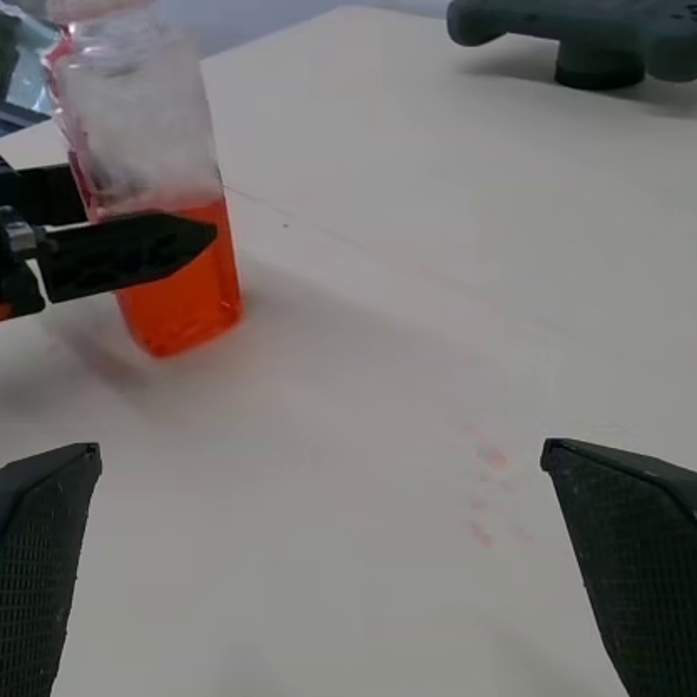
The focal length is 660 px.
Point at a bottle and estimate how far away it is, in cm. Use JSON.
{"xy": [122, 71], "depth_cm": 24.7}
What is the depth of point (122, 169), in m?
0.260
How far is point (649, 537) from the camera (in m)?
0.077
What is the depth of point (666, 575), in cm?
7.4
